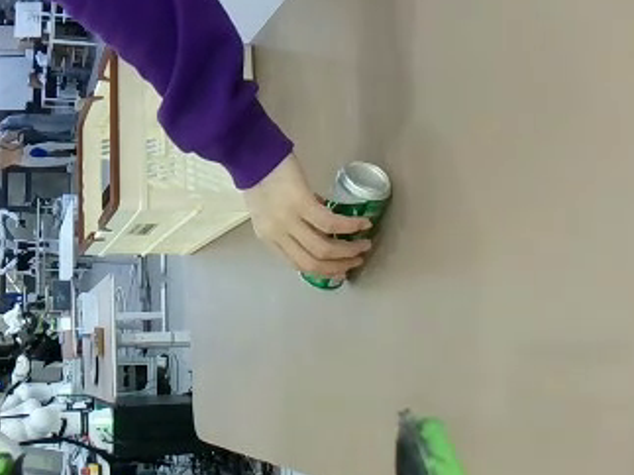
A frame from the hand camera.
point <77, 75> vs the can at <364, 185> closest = the can at <364, 185>
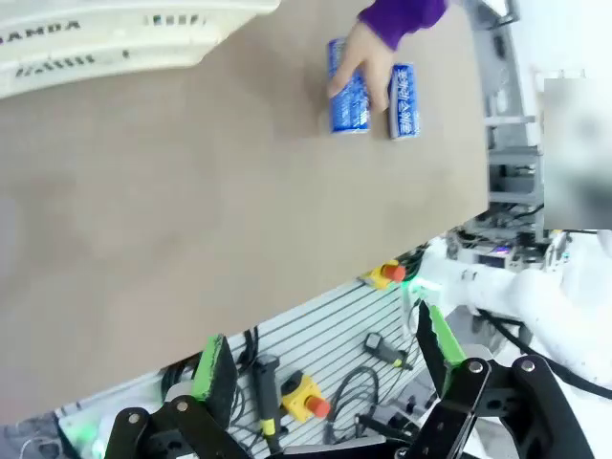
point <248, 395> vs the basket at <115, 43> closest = the basket at <115, 43>
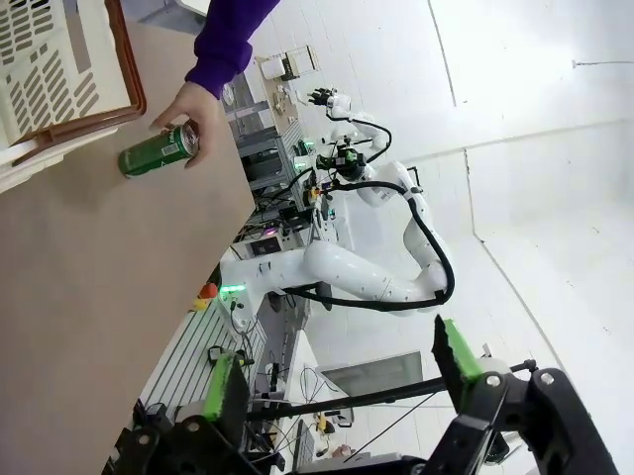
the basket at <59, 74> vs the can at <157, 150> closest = the basket
